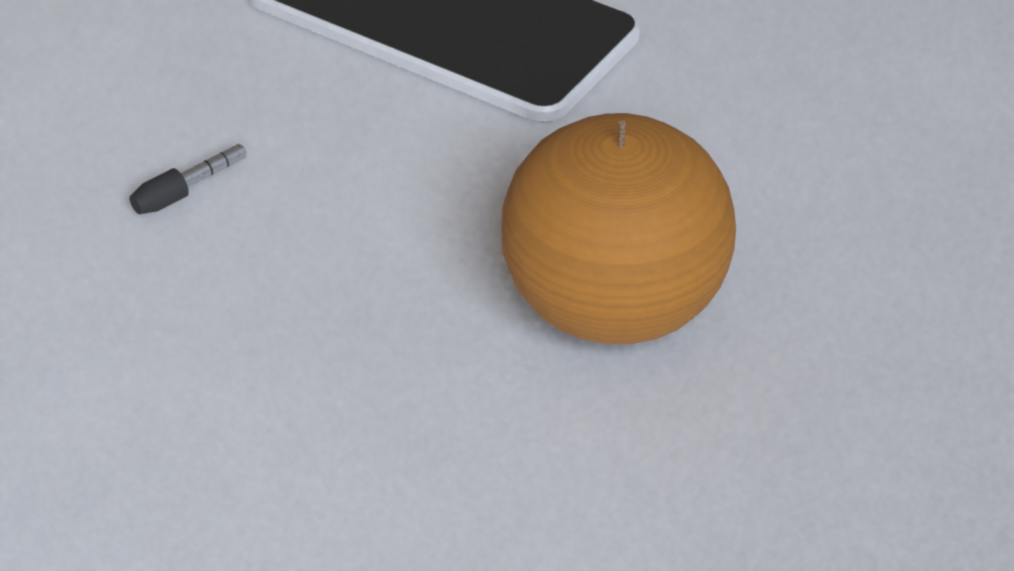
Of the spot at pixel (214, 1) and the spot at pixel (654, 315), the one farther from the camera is the spot at pixel (214, 1).
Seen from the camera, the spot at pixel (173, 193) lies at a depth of 84.1 centimeters.
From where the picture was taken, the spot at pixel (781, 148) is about 87.1 centimeters away.
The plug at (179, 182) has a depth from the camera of 84.2 centimeters.
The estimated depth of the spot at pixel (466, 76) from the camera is 89.2 centimeters.
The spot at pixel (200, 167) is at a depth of 85.0 centimeters.
